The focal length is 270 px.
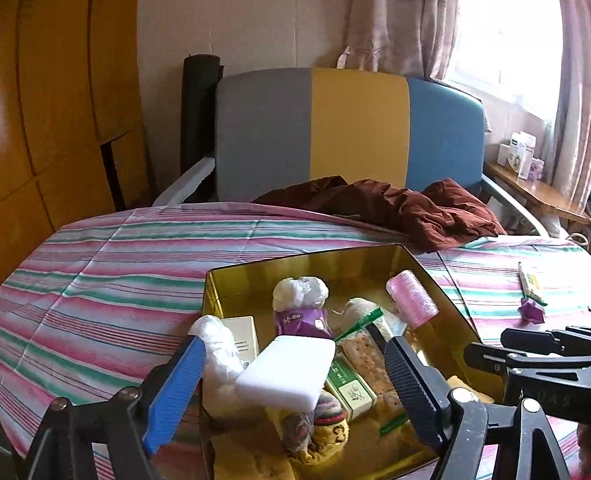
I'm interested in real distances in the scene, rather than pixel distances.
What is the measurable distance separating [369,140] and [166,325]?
91.6 cm

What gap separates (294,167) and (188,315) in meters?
0.790

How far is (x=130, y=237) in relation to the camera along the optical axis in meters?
0.510

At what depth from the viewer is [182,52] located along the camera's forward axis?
102.0cm

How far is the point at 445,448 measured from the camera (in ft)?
0.165

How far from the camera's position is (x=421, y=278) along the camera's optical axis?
1.071 ft

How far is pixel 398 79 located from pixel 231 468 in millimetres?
1189

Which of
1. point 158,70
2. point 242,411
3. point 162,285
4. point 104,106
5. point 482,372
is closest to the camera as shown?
point 242,411

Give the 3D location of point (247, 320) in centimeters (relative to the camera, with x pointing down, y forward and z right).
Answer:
(8.0, 25.8, -4.8)

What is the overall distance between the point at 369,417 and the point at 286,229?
366 mm

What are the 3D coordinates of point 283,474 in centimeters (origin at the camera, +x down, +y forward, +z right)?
(17.4, 14.4, -0.9)

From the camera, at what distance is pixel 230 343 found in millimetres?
205

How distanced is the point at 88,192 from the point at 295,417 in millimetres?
1138

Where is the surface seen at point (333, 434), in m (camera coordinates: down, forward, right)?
(0.141, 0.158, 0.029)

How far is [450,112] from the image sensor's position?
2.901 ft

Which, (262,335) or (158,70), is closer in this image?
(262,335)

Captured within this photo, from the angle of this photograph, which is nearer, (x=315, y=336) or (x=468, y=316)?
(x=315, y=336)

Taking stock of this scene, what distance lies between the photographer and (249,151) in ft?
3.301

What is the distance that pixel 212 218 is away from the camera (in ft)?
1.848

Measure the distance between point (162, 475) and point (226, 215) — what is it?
1.615ft

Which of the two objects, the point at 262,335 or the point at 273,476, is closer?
the point at 273,476

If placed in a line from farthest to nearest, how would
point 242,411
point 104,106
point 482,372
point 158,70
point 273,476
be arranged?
point 158,70 > point 104,106 > point 482,372 > point 242,411 > point 273,476

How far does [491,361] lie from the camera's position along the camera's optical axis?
0.130 meters
